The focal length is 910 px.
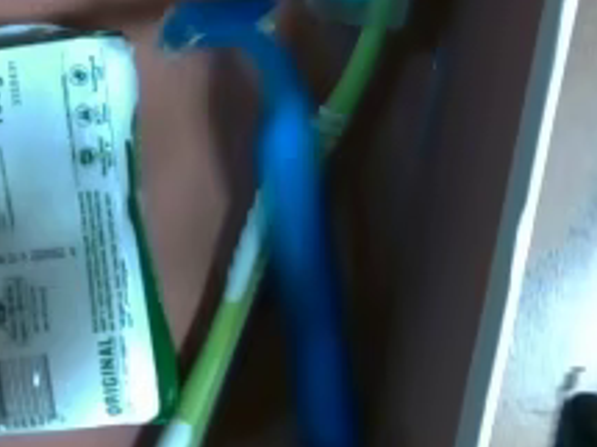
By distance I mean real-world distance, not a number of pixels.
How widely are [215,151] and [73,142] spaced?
4.1 cm

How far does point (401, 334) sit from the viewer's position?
0.22 m

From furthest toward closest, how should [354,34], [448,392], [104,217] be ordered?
[354,34]
[104,217]
[448,392]

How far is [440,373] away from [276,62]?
8.3 cm

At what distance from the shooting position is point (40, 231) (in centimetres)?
19.4

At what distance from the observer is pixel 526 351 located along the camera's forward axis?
233 mm

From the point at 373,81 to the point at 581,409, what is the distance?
13.9cm

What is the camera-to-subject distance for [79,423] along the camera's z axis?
200mm

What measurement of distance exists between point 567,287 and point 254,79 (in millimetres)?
93

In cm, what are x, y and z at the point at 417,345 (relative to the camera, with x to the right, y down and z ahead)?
(2.3, 2.4, 18.8)

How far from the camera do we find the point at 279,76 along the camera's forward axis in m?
0.21

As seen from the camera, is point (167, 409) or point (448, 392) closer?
point (448, 392)

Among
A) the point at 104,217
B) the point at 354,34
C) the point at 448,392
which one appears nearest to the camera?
the point at 448,392

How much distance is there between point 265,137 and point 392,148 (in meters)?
0.03

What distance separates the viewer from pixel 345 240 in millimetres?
226

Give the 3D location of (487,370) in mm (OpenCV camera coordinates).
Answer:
(27, 21, 139)

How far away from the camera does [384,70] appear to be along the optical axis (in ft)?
0.73

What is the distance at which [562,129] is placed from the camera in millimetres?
227

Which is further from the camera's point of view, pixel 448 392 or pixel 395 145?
pixel 395 145

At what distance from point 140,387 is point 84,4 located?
0.306 ft

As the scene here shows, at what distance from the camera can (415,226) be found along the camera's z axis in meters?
0.22

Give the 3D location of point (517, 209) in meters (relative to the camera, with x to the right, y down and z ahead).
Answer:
(0.032, -0.002, 0.137)
